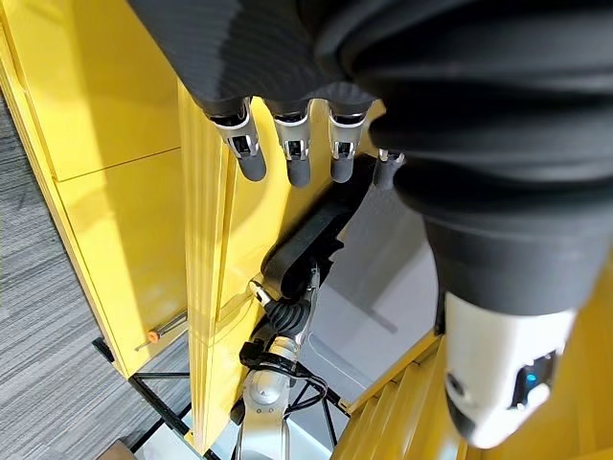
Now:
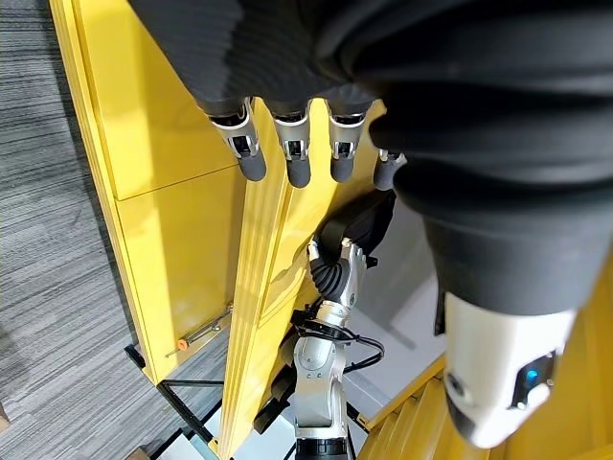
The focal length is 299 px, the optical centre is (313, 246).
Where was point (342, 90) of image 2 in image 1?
on the gripper
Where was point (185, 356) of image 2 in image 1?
[157, 348]
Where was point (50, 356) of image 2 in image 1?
[7, 353]
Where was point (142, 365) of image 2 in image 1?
[111, 359]
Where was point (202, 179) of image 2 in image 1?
[160, 158]
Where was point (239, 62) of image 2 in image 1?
on the gripper
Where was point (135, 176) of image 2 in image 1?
[76, 154]
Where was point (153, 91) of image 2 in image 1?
[89, 52]
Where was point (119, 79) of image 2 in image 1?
[45, 37]
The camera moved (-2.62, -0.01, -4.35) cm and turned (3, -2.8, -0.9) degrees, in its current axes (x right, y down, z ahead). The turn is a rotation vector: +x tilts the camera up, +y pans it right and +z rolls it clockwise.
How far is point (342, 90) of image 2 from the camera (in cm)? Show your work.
Match in image 1: it moves with the camera, so can't triangulate
Depth: about 9.3 cm
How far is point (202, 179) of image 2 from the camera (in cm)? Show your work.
Match in image 1: (160, 158)
Lens distortion: small
Without the rotation = (160, 158) rotated by (-3, 2.8, 0.9) degrees = (181, 174)
Shift in x = 181 - 202 = -21 px
Pixels from centre = 181 - 313 = -132 px
Depth = (focal length * move right - pixels from centre * move ahead) / shift = (299 * (-2.62) - (-132) * (-4.35)) / (-21) = (-783.38 - 574.2) / (-21) = -1357.58 / (-21) = 64.6 cm
